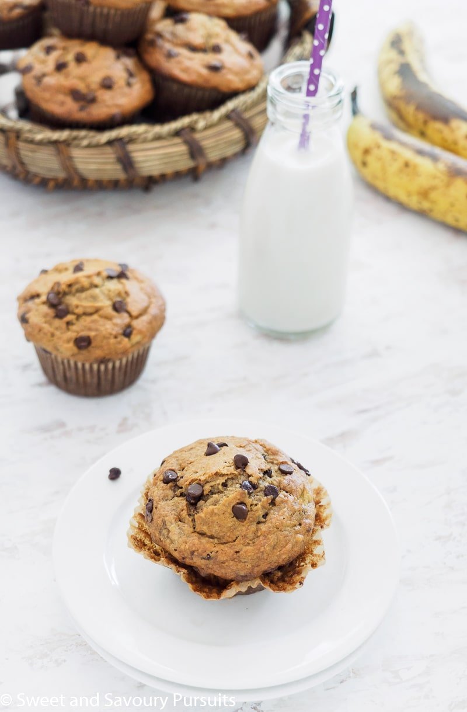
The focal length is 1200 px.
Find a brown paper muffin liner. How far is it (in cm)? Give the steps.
Position in the image: (236, 588)
Edge pixels: (129, 546), (323, 555)
Size in the image = √((323 − 129)² + (555 − 546)²) = 194 px
Physical size ≈ 8.6 cm
Depth = focal length × physical size / size in the image = 1200 × 8.6 / 194 = 53.2 cm
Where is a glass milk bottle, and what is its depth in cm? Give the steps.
Position in the image: (297, 211)
Edge pixels: (288, 335), (305, 62)
Size in the image = √((305 − 288)² + (335 − 62)²) = 274 px
Physical size ≈ 15.1 cm
Depth = focal length × physical size / size in the image = 1200 × 15.1 / 274 = 66.1 cm
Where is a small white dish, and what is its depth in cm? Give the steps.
Position in the image: (236, 624)
Edge pixels: (56, 564), (395, 587)
Size in the image = √((395 − 56)² + (587 − 564)²) = 340 px
Physical size ≈ 15.2 cm
Depth = focal length × physical size / size in the image = 1200 × 15.2 / 340 = 53.6 cm
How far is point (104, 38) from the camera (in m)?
0.779
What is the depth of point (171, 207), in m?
0.812
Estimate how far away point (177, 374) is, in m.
0.682
